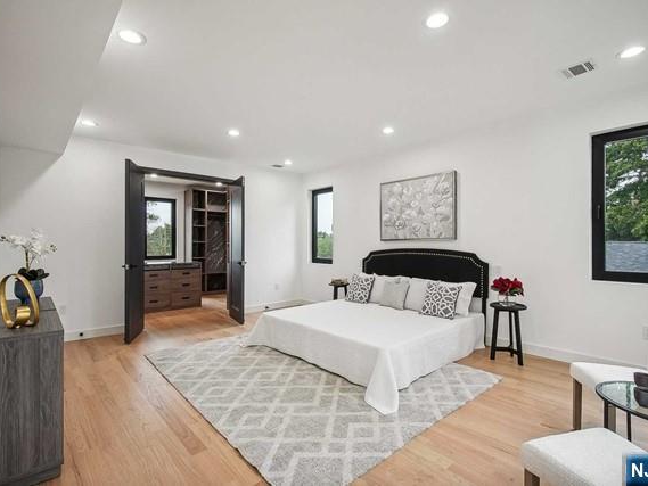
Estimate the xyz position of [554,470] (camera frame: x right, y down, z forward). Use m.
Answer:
(0.86, 0.85, 1.23)

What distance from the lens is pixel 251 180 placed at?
598 centimetres

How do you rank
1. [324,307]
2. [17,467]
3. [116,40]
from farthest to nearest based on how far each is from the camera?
[324,307] > [116,40] > [17,467]

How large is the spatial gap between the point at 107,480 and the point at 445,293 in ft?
10.8

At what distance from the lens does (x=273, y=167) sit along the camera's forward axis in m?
6.18

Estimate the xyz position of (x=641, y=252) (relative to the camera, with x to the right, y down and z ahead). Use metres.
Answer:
(2.90, 0.08, 3.00)

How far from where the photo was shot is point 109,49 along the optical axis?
7.83 ft

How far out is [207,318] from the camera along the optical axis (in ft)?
18.3

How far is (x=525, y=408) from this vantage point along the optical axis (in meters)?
2.49

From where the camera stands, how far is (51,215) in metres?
4.22

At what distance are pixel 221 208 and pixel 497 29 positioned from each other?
22.2ft

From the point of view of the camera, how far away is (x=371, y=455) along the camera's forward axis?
6.38 ft

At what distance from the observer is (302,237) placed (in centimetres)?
670

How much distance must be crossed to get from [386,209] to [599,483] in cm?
415

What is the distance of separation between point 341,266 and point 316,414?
3575 mm

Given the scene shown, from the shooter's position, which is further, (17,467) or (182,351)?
(182,351)

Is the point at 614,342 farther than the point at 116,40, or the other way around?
the point at 614,342

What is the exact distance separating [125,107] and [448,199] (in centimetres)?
379

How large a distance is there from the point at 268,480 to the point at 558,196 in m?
3.61

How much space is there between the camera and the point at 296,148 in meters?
4.93

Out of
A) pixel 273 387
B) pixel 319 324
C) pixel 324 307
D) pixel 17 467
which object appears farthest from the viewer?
pixel 324 307

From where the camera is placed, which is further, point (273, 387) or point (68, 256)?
point (68, 256)

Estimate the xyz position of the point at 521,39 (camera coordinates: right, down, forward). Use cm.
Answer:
(134, -139, 225)
